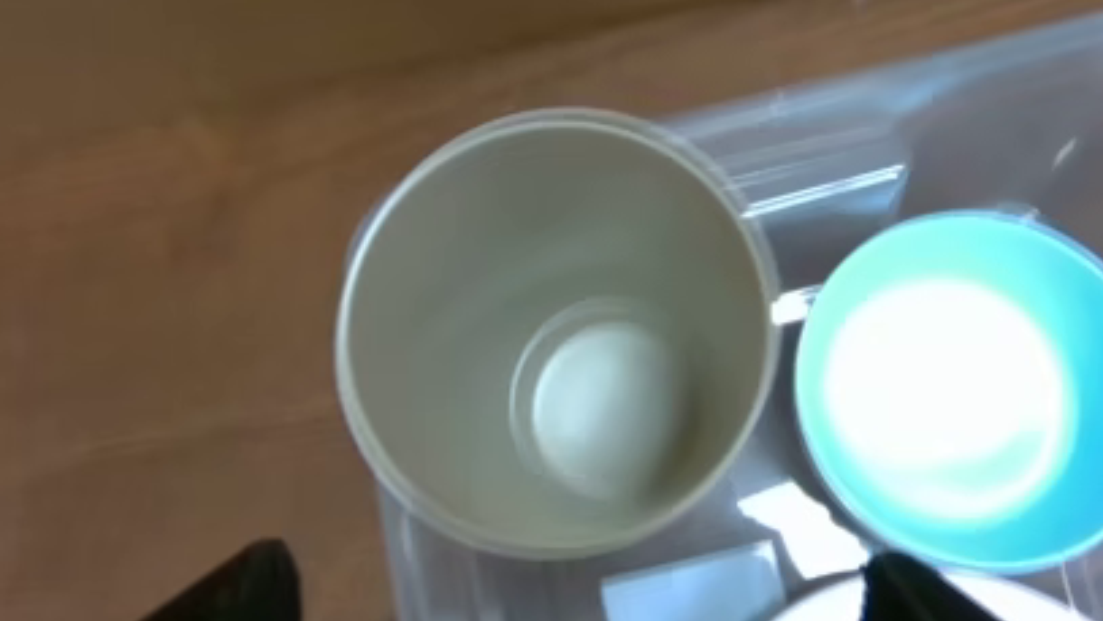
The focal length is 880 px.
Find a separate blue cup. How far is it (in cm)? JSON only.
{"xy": [979, 353], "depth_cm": 33.6}
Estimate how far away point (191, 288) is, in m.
0.420
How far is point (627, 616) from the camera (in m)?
0.351
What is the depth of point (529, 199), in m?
0.214
